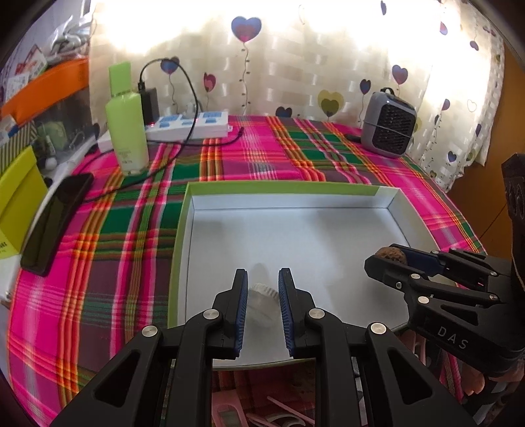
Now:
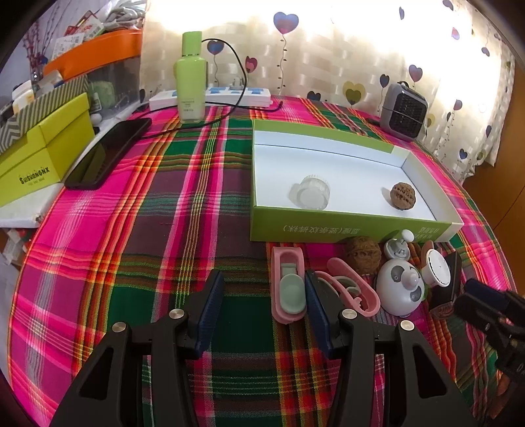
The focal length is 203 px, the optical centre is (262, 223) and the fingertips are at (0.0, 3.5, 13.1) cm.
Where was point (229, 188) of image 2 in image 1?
[162, 291]
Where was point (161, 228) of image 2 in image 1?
[102, 343]
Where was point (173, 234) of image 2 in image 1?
[113, 352]
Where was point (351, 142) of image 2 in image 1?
[321, 193]
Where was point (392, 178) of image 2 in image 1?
[375, 230]
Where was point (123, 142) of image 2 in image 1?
[65, 211]
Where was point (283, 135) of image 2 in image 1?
[229, 198]
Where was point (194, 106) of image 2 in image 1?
[132, 157]
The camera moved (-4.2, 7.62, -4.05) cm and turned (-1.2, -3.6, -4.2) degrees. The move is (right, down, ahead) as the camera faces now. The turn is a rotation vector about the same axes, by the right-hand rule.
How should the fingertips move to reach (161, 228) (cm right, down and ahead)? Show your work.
Match in image 1: (102, 343)
Lens distortion: too large to triangulate
Estimated depth ~ 14.7 cm
Right of the camera ~ -8.0 cm
Down from the camera ~ 0.4 cm
Offset = (right, down, depth) - fingertips = (-8.0, 0.4, 14.7) - (0.0, 3.5, 13.1) = (-8.0, -3.1, 1.6) cm
Would closing now pinch that exact spot? no
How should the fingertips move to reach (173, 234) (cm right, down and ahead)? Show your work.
Match in image 1: (113, 352)
Lens distortion: too large to triangulate
Estimated depth ~ 14.5 cm
Right of the camera ~ -6.8 cm
Down from the camera ~ 0.9 cm
Offset = (right, down, depth) - fingertips = (-6.8, 0.9, 14.5) - (0.0, 3.5, 13.1) = (-6.8, -2.6, 1.4) cm
Would closing now pinch that exact spot? no
